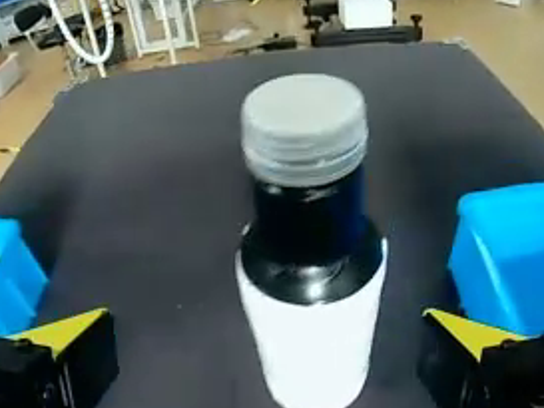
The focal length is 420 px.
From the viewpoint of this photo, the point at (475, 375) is 7.4 centimetres away.
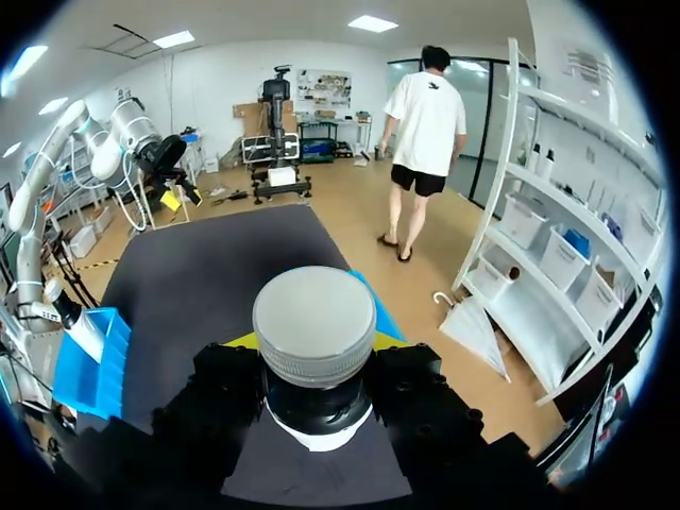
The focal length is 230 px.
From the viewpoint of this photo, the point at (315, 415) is 7.8 centimetres away.
